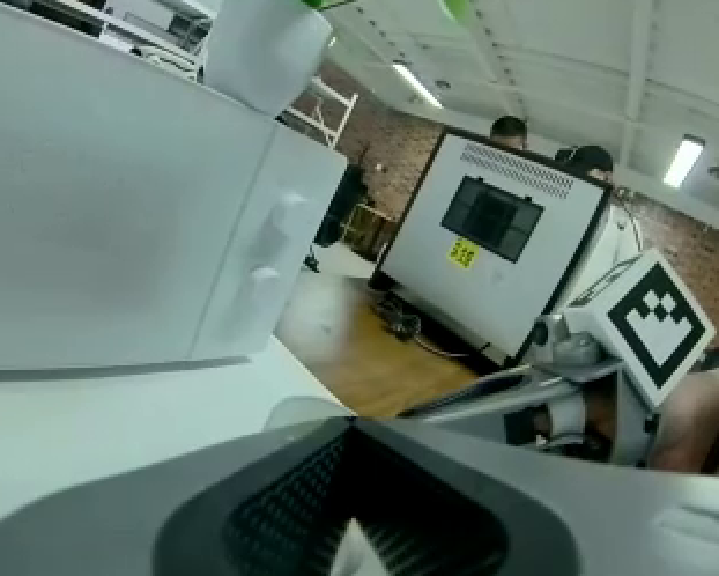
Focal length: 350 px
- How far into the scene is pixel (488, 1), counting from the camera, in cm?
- 233.7 centimeters
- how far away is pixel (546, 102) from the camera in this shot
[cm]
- 358.6 centimeters
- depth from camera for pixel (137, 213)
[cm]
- 21.3 centimeters
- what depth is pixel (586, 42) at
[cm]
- 225.9 centimeters
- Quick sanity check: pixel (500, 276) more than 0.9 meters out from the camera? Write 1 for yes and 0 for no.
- 0
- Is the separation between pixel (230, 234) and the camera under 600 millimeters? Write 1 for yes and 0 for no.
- 1
